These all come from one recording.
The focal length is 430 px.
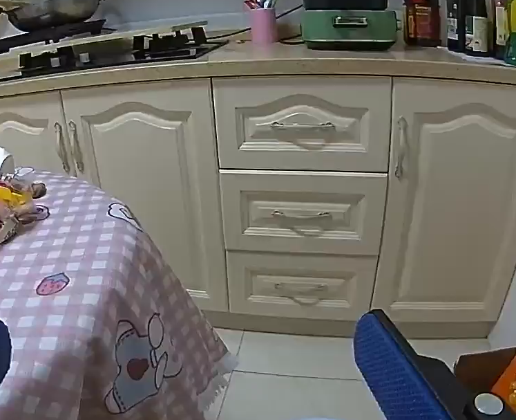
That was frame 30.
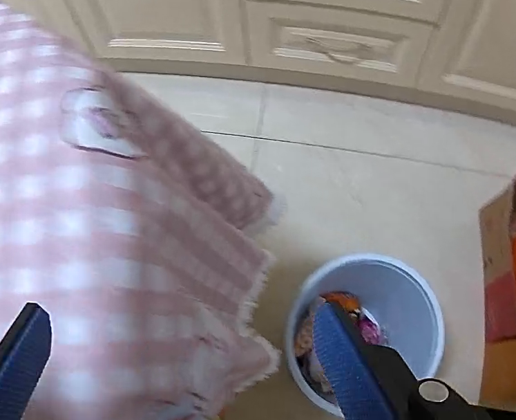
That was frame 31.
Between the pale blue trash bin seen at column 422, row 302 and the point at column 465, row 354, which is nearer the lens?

the pale blue trash bin seen at column 422, row 302

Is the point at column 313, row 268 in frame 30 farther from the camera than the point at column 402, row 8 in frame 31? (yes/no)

yes

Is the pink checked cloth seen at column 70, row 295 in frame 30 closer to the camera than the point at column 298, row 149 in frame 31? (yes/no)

yes

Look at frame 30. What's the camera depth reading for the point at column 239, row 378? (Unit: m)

1.112 m

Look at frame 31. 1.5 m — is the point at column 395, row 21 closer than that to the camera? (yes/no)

yes

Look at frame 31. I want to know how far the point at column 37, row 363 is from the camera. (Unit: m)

0.095 m

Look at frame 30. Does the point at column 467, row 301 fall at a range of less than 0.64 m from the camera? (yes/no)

no

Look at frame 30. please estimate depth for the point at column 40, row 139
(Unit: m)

1.055 m

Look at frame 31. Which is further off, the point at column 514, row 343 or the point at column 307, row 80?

the point at column 307, row 80

